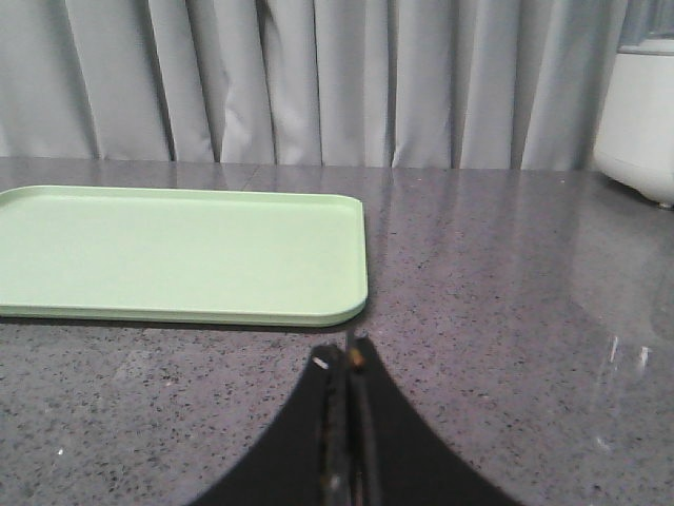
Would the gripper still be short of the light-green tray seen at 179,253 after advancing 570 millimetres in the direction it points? No
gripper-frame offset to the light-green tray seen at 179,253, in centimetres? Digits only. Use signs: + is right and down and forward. -13.3, 8.9, 29.9
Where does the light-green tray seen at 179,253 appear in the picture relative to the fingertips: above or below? Above
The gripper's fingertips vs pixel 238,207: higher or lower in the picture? Lower
